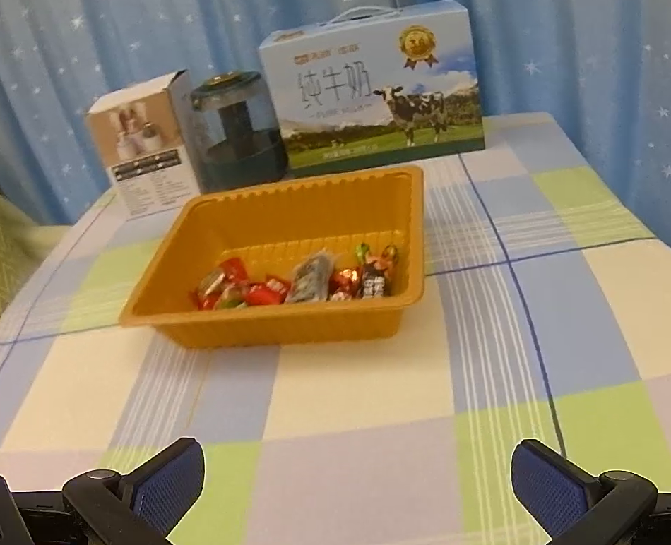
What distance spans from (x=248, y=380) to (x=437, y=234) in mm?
254

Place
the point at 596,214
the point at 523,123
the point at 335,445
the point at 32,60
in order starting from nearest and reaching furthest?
the point at 335,445 < the point at 596,214 < the point at 523,123 < the point at 32,60

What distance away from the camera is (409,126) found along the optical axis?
2.284ft

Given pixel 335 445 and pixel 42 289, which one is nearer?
pixel 335 445

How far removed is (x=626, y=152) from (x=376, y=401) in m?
0.717

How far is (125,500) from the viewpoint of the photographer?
0.278ft

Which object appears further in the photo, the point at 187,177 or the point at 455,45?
the point at 187,177

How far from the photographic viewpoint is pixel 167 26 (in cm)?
96.5

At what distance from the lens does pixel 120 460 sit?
401 millimetres

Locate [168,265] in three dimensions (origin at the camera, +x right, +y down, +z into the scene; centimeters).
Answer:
(-17.2, -0.9, 52.7)

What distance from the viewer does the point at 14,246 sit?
128.3 cm

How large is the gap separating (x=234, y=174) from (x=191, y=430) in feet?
1.361

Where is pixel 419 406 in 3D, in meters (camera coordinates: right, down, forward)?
(0.063, 0.100, 0.385)

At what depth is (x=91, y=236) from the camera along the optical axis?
0.770 metres

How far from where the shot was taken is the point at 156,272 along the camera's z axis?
0.507m

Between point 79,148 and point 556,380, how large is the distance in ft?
4.375

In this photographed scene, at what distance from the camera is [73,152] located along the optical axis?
1.303m

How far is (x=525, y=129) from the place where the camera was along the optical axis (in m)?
0.741

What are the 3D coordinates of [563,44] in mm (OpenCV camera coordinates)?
(364, -380, 751)

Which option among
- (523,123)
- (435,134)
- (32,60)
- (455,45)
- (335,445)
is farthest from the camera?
(32,60)

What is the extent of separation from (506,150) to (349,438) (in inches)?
19.30

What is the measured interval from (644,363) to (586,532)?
0.357 metres

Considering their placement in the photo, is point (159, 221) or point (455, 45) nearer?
point (455, 45)
